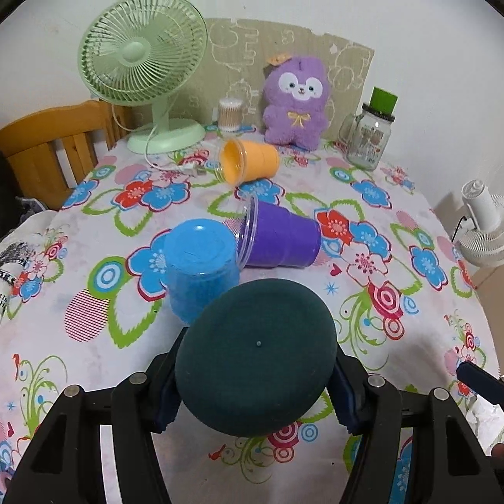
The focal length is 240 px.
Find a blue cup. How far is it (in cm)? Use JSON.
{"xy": [200, 268], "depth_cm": 15.6}
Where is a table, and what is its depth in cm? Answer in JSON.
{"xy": [388, 330], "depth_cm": 22.7}
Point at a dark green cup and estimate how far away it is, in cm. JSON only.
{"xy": [256, 365], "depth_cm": 6.8}
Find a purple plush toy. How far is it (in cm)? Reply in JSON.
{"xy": [297, 101], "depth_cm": 38.1}
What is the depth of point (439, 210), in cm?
68.0
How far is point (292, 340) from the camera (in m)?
0.072
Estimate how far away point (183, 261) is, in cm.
15.6
